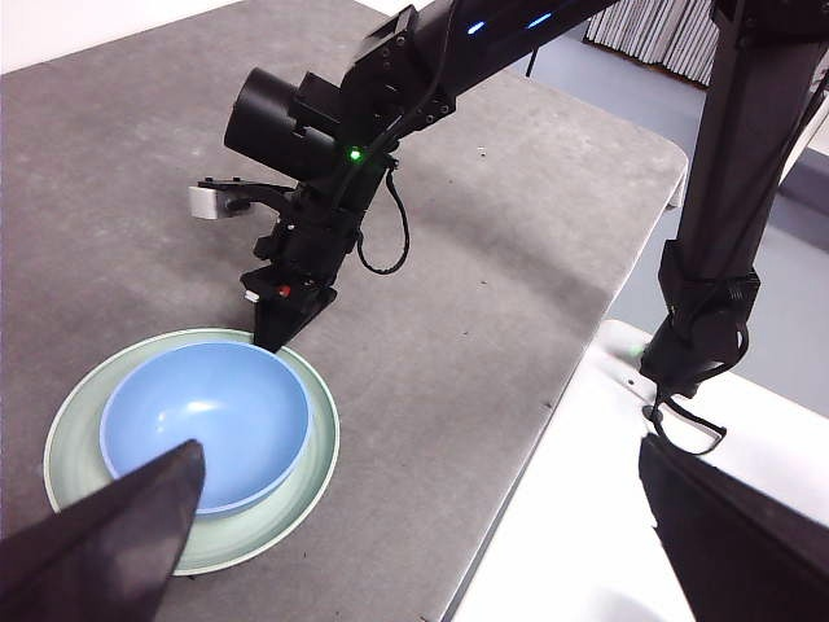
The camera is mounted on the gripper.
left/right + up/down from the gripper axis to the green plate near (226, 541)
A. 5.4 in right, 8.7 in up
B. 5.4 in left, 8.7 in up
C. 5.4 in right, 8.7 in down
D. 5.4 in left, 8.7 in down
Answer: D
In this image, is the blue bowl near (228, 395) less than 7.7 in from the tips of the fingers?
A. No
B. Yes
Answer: A
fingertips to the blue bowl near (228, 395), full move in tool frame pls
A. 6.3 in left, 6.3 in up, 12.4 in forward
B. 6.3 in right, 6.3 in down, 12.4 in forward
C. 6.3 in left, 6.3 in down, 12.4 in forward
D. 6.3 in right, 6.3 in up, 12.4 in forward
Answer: C
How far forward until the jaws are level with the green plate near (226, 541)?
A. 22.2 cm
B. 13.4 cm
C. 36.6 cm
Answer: A
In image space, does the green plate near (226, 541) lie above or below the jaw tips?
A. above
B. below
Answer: B
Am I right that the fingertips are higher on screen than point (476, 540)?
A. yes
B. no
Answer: A
